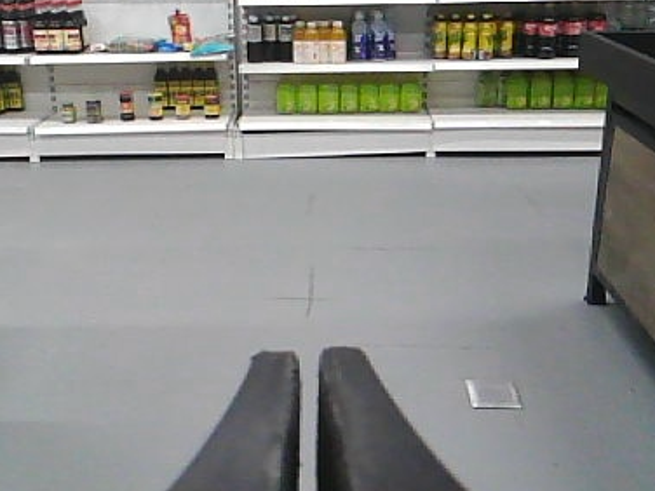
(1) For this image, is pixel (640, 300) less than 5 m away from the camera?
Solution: Yes.
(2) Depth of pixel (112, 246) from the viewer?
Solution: Approx. 2.89 m.
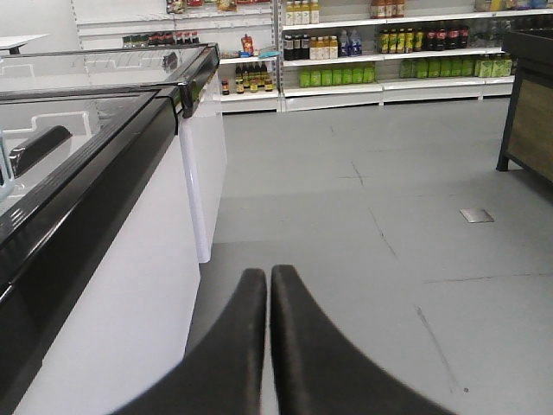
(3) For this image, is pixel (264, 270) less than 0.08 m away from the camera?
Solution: No.
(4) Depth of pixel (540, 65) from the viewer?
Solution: Approx. 2.00 m.
